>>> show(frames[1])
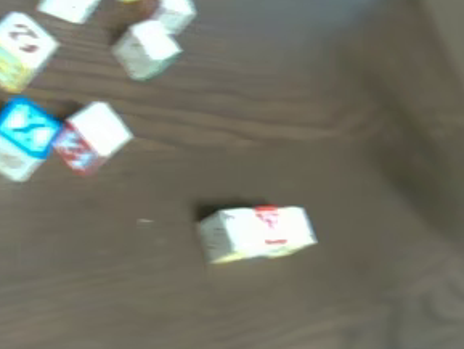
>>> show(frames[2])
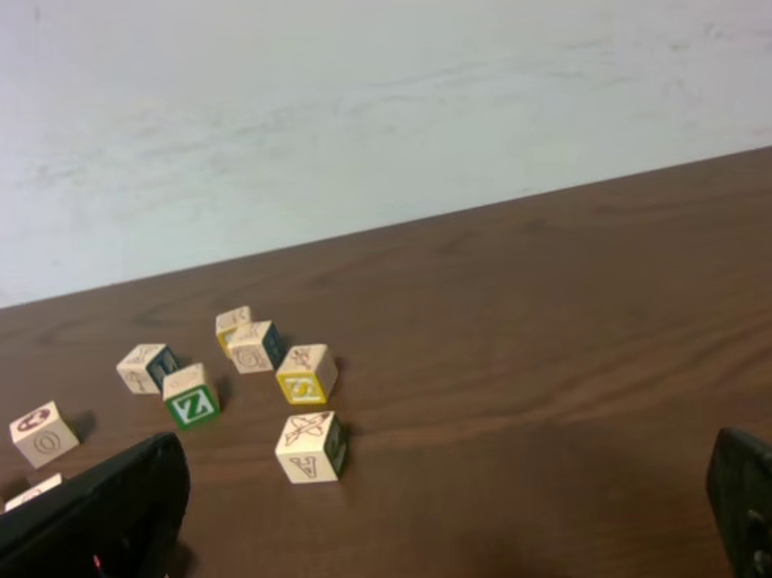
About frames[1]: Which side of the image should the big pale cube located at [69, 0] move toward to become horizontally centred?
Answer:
right
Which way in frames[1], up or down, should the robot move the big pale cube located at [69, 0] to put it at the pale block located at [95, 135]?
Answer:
down
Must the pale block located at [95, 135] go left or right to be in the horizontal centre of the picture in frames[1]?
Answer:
right
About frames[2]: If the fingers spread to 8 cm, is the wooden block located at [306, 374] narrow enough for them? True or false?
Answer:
true
